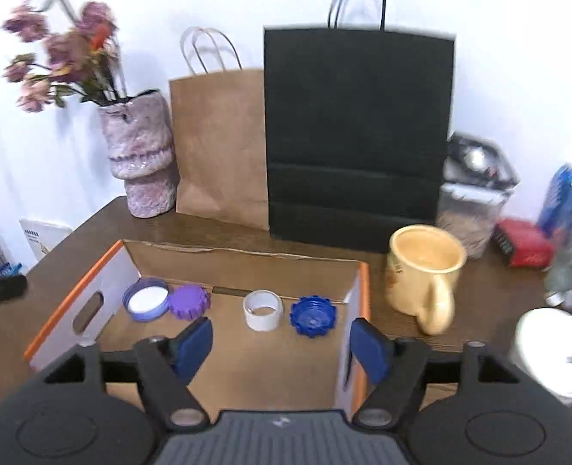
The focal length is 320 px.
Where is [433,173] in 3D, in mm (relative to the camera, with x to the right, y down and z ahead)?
(199, -81, 397)

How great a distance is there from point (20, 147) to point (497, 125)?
4.355 ft

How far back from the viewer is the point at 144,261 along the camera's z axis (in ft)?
1.42

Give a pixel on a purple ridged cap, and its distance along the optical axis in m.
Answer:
(189, 303), 0.384 m

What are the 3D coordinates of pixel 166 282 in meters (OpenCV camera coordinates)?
(-0.173, 0.071, 0.435)

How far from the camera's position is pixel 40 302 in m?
0.40

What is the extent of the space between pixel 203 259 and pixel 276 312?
4.86 inches

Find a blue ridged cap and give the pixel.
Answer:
(313, 316)

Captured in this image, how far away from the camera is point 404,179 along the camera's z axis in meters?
0.42

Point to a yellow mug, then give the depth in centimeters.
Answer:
(426, 275), 33.0 centimeters

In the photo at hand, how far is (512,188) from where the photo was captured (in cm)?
38.3

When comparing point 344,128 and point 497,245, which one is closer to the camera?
point 344,128

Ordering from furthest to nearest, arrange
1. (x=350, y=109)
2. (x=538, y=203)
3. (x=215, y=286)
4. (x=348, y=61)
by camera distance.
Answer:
(x=538, y=203) → (x=215, y=286) → (x=350, y=109) → (x=348, y=61)

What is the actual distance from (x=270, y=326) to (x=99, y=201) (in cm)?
70.7

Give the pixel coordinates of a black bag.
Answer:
(357, 131)

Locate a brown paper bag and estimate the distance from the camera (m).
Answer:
(221, 144), 0.520 m

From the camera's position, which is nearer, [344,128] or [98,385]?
[98,385]

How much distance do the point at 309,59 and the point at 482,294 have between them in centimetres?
40.0

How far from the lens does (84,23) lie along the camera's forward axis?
0.32 meters

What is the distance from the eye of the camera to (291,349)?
1.117 feet

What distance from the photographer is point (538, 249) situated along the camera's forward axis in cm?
40.7

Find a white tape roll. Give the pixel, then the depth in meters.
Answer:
(262, 309), 0.384 meters

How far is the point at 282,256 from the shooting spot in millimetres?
379
